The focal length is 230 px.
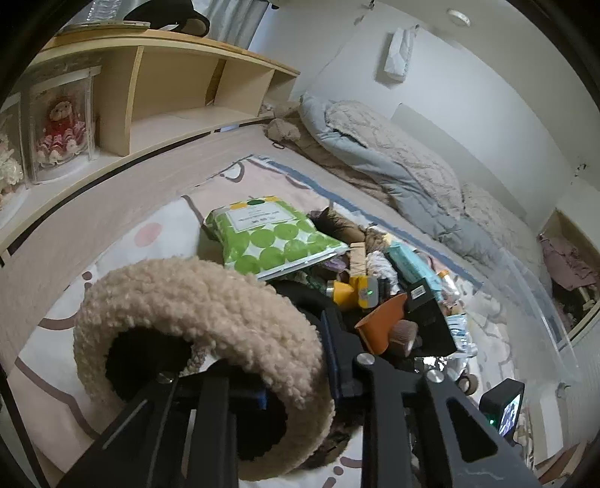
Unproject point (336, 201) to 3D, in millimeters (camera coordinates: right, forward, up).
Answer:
(103, 591, 150)

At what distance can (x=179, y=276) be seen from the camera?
0.074 metres

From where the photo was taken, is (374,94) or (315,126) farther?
(374,94)

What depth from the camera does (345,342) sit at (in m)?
0.090

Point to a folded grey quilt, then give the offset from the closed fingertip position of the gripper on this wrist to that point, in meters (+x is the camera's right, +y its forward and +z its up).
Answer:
[393,157], offset (0.355, 0.610, 0.403)

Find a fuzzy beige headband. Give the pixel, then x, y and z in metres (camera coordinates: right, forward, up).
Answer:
(210,330), at (-0.029, 0.069, -0.024)

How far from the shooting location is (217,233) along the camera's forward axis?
282 millimetres

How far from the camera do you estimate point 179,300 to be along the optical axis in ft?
0.229

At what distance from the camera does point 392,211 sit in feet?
2.523

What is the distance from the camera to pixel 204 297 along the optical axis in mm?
73

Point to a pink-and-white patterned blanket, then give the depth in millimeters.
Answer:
(150, 232), 260 millimeters

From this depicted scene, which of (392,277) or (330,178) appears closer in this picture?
(392,277)

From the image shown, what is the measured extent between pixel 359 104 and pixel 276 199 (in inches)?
32.56

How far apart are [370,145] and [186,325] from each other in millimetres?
853

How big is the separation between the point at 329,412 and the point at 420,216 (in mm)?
842

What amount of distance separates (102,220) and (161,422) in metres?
0.342

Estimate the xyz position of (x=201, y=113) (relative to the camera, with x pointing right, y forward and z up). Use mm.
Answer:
(-361, 689, 541)

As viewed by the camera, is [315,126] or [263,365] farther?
[315,126]

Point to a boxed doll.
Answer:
(62,127)

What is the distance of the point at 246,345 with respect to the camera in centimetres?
7.1

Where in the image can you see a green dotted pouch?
(270, 232)

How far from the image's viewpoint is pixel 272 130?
2.499ft
